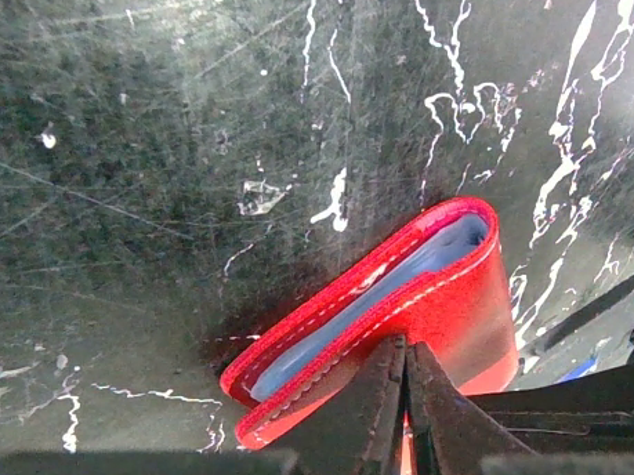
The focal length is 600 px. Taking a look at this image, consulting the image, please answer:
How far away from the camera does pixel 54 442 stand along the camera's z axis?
121mm

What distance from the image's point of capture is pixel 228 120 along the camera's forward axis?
0.095 metres

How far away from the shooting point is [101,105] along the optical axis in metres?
0.083

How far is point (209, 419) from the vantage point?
5.76 inches

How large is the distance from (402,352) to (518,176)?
5.9 cm

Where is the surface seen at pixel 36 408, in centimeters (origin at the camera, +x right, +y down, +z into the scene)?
(-4.9, 3.1, 11.3)

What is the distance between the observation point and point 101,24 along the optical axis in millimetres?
77

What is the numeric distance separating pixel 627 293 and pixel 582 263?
10.2 centimetres

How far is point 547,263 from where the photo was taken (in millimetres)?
206

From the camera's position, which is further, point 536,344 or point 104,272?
point 536,344

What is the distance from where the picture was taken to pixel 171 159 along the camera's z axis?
3.71 inches

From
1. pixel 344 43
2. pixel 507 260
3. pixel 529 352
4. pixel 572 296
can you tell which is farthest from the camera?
pixel 529 352

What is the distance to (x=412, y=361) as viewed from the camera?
0.129m

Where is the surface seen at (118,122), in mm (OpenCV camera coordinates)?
(-26, -15, 86)

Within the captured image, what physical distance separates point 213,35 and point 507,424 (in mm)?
121

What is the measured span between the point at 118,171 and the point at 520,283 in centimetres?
15.3

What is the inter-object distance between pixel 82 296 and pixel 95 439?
0.138 feet

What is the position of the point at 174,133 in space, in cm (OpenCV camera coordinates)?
(-2.0, -1.5, 9.2)

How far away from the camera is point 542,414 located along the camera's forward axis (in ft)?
0.473

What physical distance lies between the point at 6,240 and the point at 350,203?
61 millimetres

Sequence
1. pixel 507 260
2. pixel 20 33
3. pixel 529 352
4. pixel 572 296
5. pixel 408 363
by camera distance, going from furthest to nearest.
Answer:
pixel 529 352 → pixel 572 296 → pixel 507 260 → pixel 408 363 → pixel 20 33

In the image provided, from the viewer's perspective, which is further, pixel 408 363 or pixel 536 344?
pixel 536 344

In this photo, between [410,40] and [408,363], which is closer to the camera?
[410,40]
